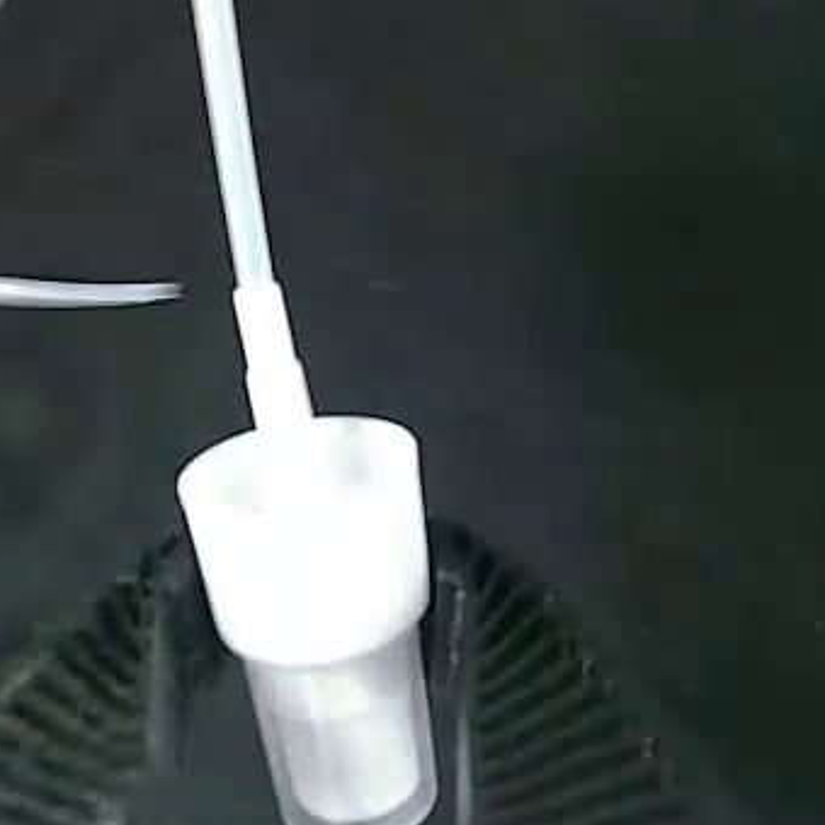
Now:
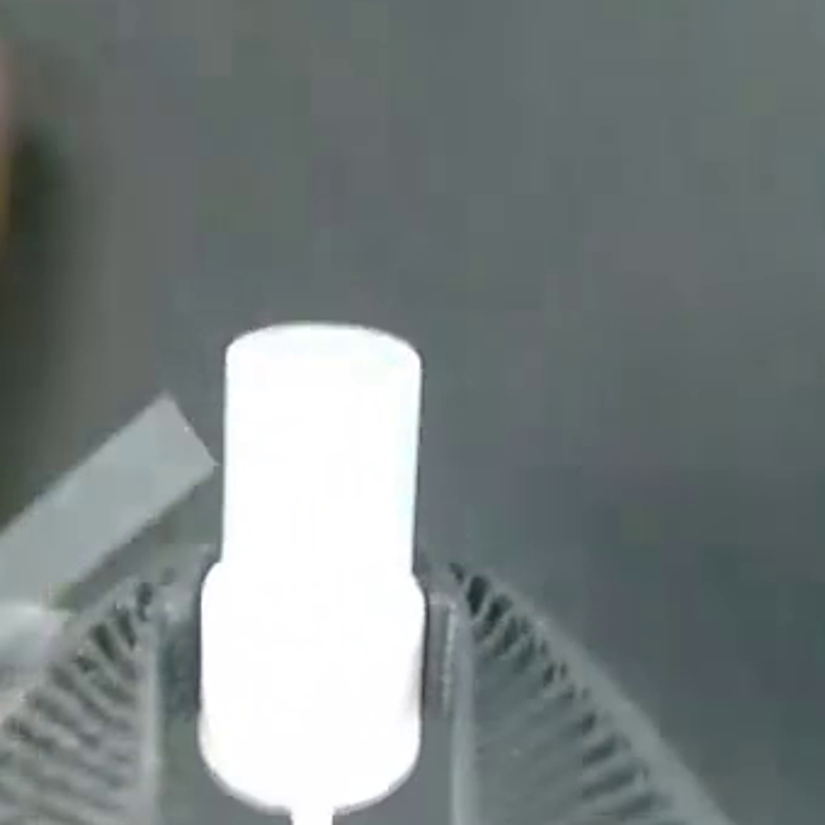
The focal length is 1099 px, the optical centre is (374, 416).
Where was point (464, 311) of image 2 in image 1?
out of view
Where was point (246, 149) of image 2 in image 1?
out of view
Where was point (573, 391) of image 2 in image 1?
out of view
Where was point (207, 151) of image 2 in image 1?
out of view
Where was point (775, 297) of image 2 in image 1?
out of view
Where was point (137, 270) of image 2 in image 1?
out of view
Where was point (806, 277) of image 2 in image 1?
out of view
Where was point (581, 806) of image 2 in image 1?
on the gripper
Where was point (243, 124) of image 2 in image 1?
out of view
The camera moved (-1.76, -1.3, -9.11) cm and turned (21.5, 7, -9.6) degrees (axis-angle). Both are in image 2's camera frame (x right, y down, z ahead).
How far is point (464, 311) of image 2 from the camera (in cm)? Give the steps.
Same point in image 1: out of view, so can't triangulate
Depth by eye ≈ 32.7 cm
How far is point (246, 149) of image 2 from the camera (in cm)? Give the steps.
Same point in image 1: out of view, so can't triangulate
Depth by eye ≈ 33.0 cm
